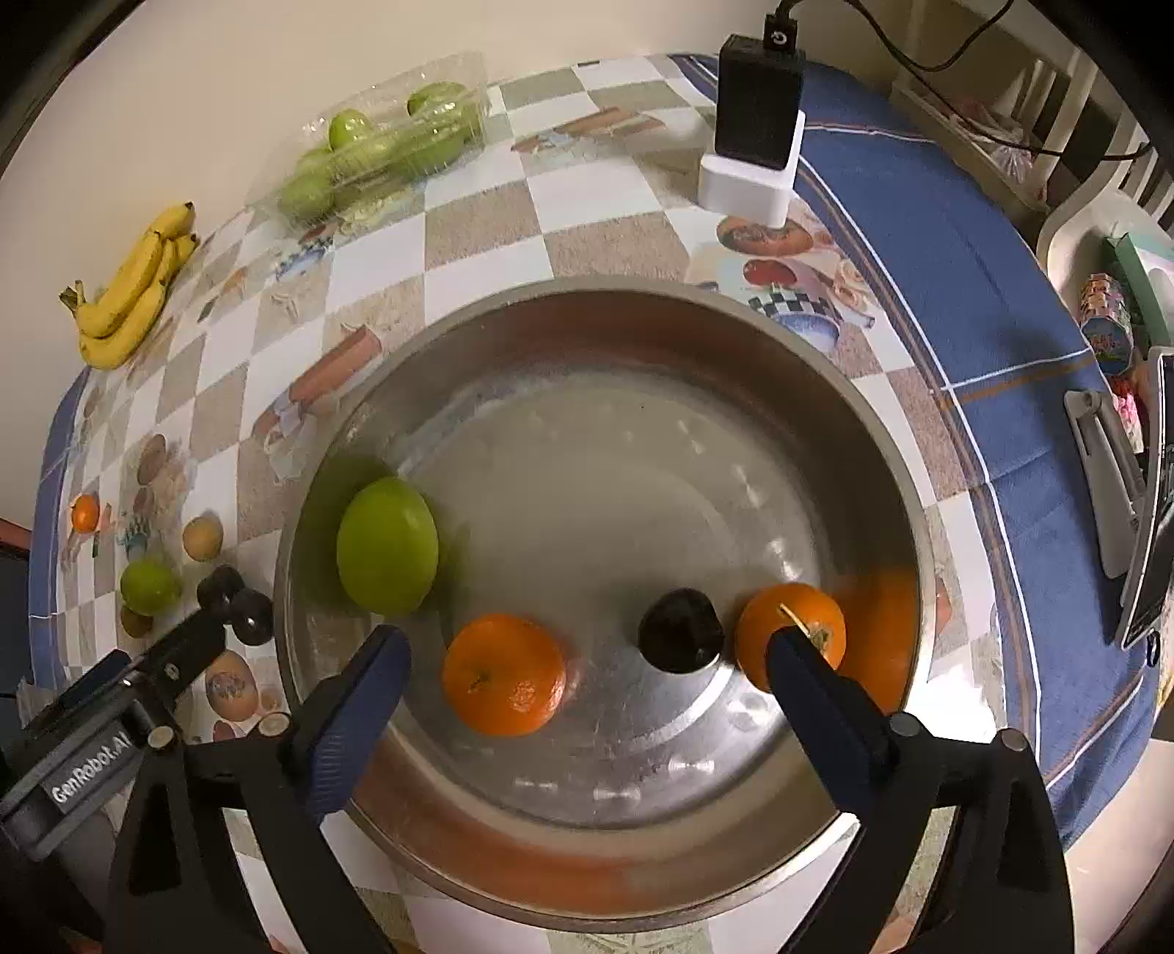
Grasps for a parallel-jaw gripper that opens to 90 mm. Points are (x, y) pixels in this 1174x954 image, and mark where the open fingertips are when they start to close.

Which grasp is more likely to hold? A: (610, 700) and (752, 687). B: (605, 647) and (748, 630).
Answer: B

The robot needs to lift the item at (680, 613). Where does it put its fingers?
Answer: [[633, 689], [718, 569]]

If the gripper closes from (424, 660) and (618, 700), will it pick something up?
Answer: Yes

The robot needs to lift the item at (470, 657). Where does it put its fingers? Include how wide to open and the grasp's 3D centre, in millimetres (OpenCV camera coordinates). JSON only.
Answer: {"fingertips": [[482, 589], [555, 749]], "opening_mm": 63, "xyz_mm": [-24, 58, 149]}

